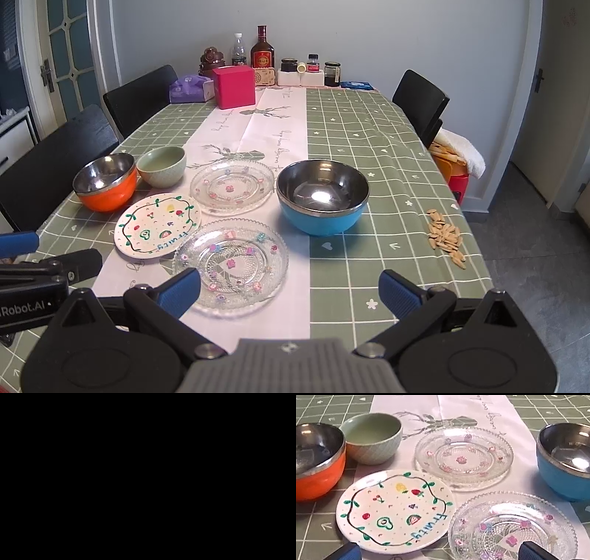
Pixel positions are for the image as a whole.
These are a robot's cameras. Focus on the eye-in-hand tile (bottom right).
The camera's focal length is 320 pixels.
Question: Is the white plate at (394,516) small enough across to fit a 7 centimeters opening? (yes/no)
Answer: no

